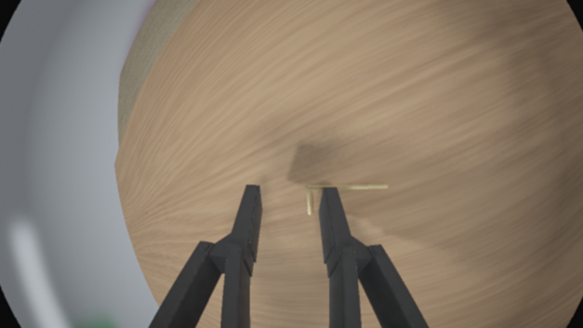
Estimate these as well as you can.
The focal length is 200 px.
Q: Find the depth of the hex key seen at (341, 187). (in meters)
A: 0.126
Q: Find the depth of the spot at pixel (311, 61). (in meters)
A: 0.132
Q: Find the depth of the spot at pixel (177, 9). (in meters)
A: 1.662
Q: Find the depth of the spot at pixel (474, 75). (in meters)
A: 0.076
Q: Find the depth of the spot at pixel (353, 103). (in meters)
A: 0.120
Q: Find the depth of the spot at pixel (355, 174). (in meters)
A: 0.123
